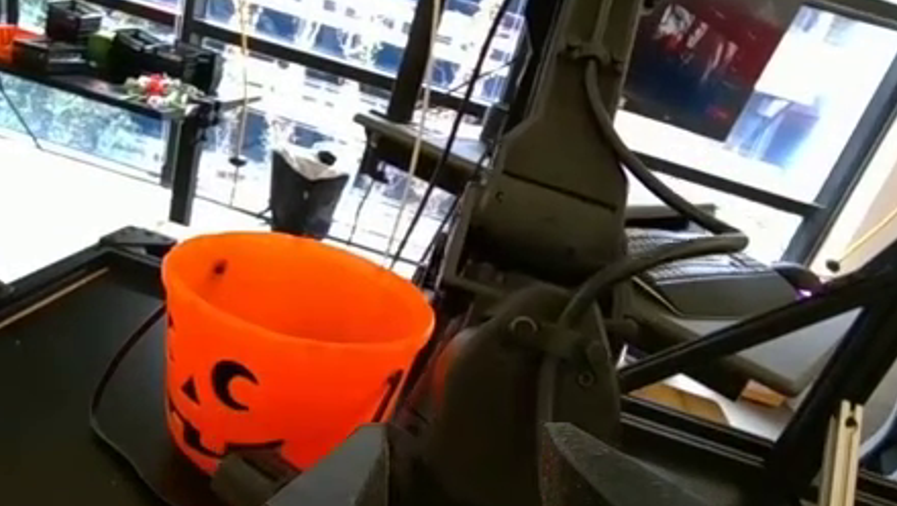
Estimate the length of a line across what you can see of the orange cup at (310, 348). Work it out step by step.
True size ≈ 15.5 cm
Edges: (168, 354), (423, 345)
Size in pixels = √((423 − 168)² + (354 − 345)²) = 255 px
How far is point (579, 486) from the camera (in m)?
0.082
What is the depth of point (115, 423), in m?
0.469
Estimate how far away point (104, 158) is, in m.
3.488
